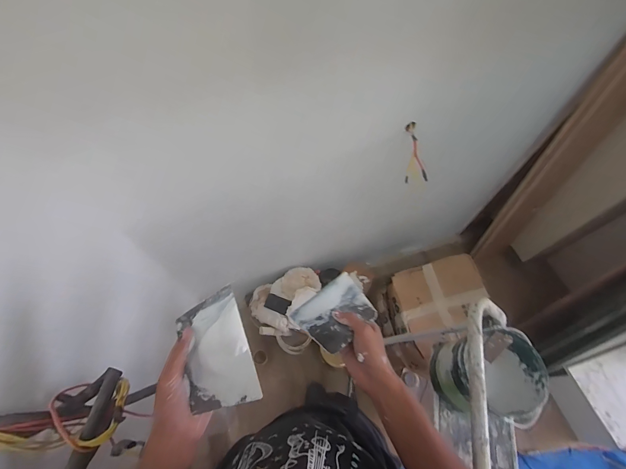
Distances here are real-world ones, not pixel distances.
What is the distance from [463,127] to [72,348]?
1391mm

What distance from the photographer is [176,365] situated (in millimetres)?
369

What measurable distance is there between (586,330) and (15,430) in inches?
64.88

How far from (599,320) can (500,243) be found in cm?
47.7

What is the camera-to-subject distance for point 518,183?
1.302 meters

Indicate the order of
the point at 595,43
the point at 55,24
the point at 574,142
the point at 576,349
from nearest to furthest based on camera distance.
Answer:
the point at 55,24, the point at 595,43, the point at 574,142, the point at 576,349

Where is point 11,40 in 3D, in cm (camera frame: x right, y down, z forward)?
(-31.0, -20.0, 30.4)

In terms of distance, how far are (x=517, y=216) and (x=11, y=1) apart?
1.611 meters

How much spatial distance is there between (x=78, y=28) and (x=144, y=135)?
0.189 metres

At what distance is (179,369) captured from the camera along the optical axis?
0.370 meters

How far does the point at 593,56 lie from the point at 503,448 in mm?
1119

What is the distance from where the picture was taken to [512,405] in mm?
708

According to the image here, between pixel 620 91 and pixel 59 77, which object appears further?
pixel 620 91

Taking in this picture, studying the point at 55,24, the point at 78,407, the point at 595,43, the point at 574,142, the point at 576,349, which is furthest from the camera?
the point at 576,349

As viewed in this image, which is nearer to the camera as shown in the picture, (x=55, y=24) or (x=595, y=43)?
(x=55, y=24)

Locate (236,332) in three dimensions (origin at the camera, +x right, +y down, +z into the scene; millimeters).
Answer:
(-96, 121, 381)

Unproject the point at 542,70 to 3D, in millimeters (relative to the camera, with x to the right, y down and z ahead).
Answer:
(755, -542, 1008)

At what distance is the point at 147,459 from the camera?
1.150 ft

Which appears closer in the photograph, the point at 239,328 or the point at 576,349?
the point at 239,328

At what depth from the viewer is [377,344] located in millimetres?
468

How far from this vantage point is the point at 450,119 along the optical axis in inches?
48.06

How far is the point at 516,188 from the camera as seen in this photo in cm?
131.4

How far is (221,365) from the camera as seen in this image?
376 millimetres
